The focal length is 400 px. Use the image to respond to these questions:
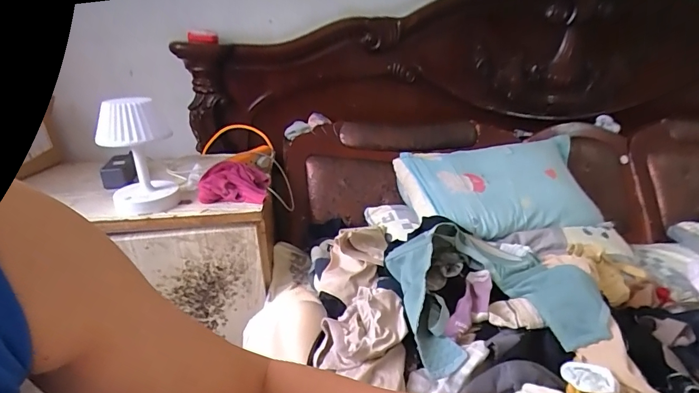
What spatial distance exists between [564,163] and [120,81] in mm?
1239

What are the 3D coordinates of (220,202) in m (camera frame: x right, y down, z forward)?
(-0.270, 0.013, 0.846)

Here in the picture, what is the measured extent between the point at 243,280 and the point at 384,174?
1.582 ft

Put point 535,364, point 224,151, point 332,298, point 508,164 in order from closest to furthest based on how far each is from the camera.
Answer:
1. point 535,364
2. point 332,298
3. point 508,164
4. point 224,151

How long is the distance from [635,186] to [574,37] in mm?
490

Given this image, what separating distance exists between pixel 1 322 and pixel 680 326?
84.5cm

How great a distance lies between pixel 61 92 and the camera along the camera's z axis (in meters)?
1.158

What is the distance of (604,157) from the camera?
4.047 feet

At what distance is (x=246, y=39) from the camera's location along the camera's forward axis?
1.252m

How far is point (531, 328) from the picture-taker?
64.4cm

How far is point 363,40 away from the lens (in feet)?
3.746

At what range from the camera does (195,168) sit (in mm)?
1001

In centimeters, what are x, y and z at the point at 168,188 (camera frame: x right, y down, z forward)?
(-38.5, -1.7, 86.2)

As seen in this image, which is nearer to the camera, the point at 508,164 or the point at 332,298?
the point at 332,298

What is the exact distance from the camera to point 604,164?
48.27 inches

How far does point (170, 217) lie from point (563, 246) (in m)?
0.865

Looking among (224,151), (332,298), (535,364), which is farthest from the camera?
(224,151)

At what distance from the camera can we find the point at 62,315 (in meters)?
0.218

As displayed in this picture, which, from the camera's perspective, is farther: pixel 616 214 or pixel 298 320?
pixel 616 214

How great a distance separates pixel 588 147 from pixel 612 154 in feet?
0.295

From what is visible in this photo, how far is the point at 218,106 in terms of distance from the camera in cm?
116.1

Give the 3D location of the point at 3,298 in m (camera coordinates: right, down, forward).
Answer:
(-0.169, 0.050, 0.198)

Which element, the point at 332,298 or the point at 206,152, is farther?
the point at 206,152
